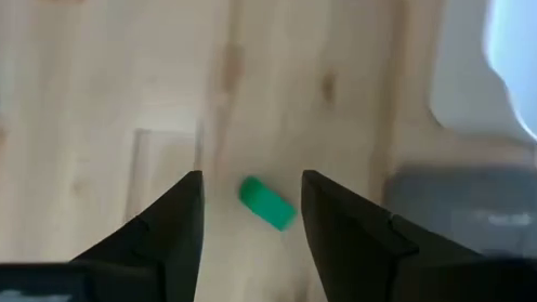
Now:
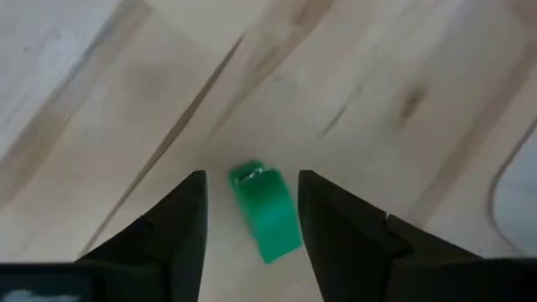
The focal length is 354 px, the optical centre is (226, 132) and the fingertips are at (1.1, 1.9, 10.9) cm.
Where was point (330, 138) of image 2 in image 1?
[285, 139]
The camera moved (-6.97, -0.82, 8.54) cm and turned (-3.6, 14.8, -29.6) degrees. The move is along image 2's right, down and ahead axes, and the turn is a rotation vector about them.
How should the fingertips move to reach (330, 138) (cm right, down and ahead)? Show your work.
Same point in image 1: (285, 139)
Lens distortion: small
Without the rotation = (285, 139) rotated by (3.6, -14.8, 29.6) degrees = (191, 123)
Disparity in x = 191 - 330 = -139 px
Pixels from centre = 191 - 226 = -35 px
Depth = (focal length * move right - pixels from centre * move ahead) / disparity = (354 * (-6.97) - (-35) * 8.54) / (-139) = (-2467.38 - (-298.9)) / (-139) = -2168.48 / (-139) = 15.6 cm
Right of the camera = (x - centre x) * depth / focal length = (330 - 226) * 15.6 / 354 = 4.6 cm
Down from the camera = (y - centre y) * depth / focal length = (138 - 132) * 15.6 / 354 = 0.3 cm
From the fingertips = (right, down, depth) - fingertips = (4.6, 0.3, 15.6) - (1.1, 1.9, 10.9) = (3.5, -1.6, 4.7) cm
Is that point where the fingertips would close? no
